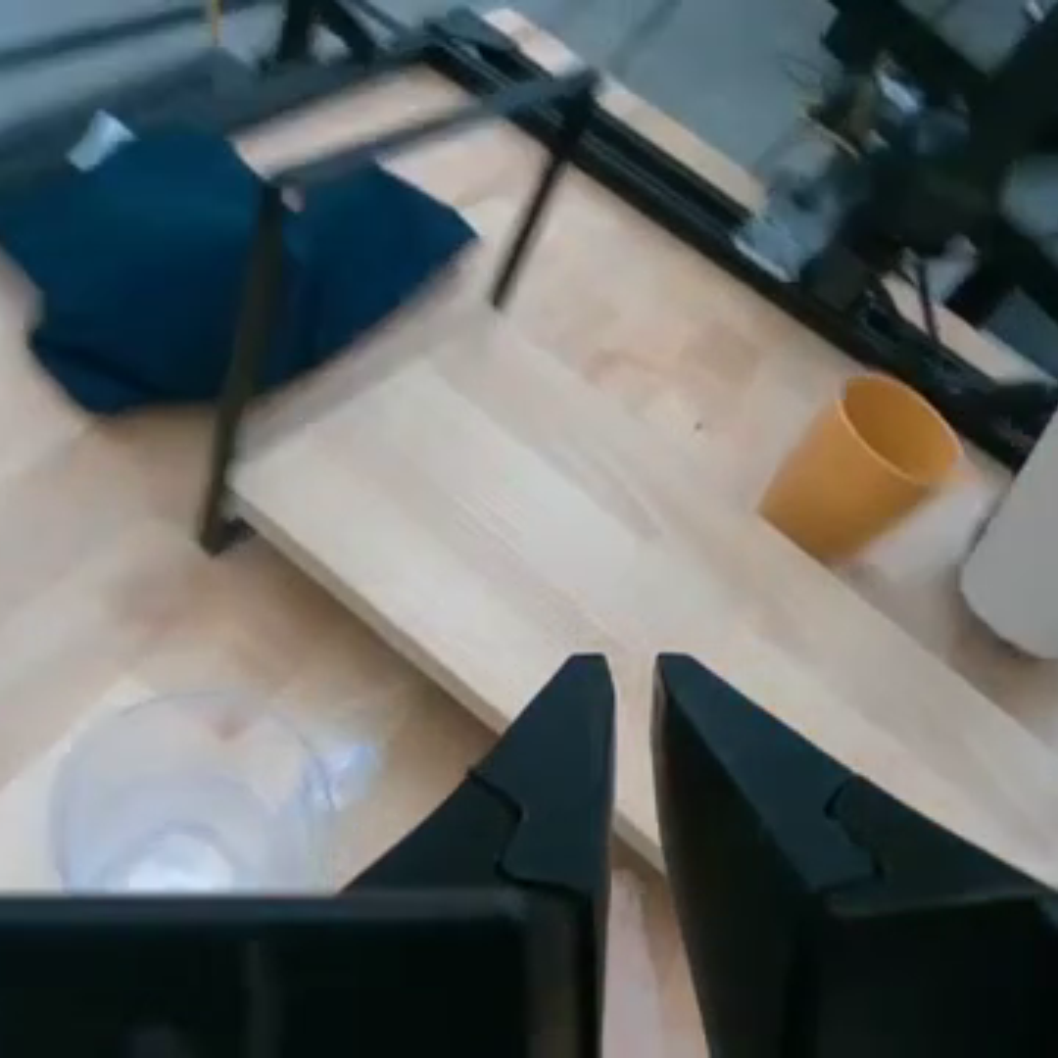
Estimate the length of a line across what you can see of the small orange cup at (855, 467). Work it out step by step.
Actual size ≈ 6.7 cm
Endpoints: (808, 428), (910, 513)
Apparent size = √((910 - 808)² + (513 - 428)²) = 133 px
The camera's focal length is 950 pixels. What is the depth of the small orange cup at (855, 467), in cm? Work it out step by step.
Distance from the camera = focal length · actual size / apparent size = 950 · 6.7 / 133 = 47.9 cm
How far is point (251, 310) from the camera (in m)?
0.309
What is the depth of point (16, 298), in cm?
43.9
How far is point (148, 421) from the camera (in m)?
0.429
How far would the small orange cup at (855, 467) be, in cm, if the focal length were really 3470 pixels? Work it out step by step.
Distance from the camera = focal length · actual size / apparent size = 3470 · 6.7 / 133 = 174.8 cm
